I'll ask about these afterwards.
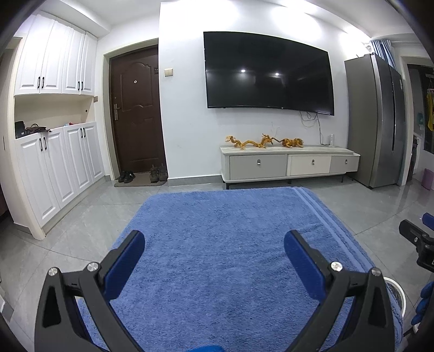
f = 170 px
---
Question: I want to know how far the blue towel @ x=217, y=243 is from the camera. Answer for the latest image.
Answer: 347 mm

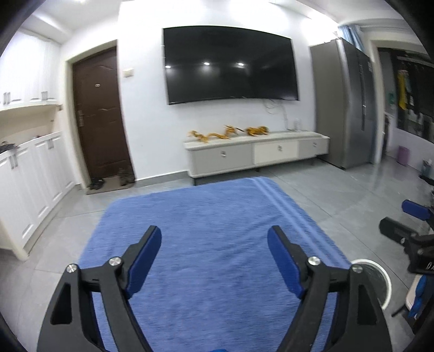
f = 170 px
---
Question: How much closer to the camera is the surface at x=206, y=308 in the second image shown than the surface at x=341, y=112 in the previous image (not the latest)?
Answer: 1434 mm

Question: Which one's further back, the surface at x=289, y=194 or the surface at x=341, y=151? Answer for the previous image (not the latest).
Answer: the surface at x=341, y=151

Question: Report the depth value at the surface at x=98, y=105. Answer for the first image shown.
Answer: 1765 mm

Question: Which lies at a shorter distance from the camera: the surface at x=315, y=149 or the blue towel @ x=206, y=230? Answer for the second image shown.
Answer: the blue towel @ x=206, y=230

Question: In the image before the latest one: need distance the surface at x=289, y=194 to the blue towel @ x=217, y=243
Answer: 325 mm

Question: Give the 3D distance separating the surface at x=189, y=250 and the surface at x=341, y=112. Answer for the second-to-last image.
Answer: 2458 mm

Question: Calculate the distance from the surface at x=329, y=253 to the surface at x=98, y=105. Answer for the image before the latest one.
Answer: 2739 mm

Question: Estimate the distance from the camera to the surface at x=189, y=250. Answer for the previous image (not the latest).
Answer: 332 mm

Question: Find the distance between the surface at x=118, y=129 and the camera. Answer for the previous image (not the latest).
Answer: 2130 mm

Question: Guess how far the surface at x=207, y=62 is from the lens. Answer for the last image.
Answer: 1341 mm

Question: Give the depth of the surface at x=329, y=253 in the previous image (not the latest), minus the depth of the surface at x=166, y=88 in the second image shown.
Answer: -1089 mm

